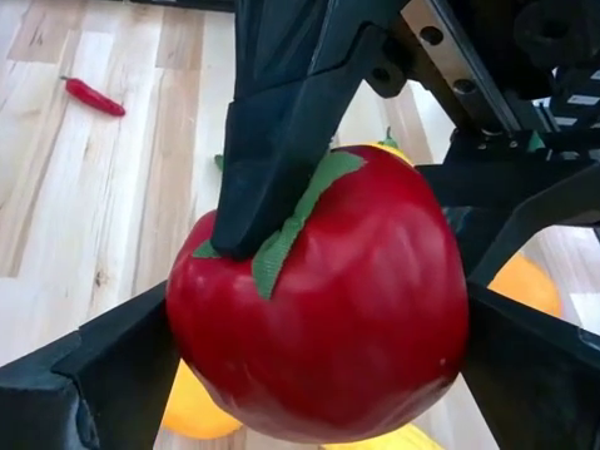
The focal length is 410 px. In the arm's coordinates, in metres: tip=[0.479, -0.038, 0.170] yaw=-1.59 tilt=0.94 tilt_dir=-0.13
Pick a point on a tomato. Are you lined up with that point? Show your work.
Tomato: pixel (322, 300)
Going straight down, the gripper lands at: (314, 299)
Error right in the picture ≈ -0.008 m
Error up in the picture ≈ -0.017 m
Picture right, in the arm's axes = (cos(yaw), sin(yaw)) = (cos(-1.59), sin(-1.59)) = (-0.019, -1.000)
Picture up, in the arm's axes = (-sin(yaw), cos(yaw)) = (1.000, -0.019)
Move = error right × picture right + error up × picture up = -0.008 × (-0.019, -1.000) + (-0.017) × (1.000, -0.019) = (-0.017, 0.008) m
Target = tip + move = (0.479, -0.038) + (-0.017, 0.008) = (0.462, -0.030) m
Length of the move = √((-0.017)² + 0.008²) = 0.019 m
Lined up (within 0.02 m)? 0.019 < 0.02, so yes
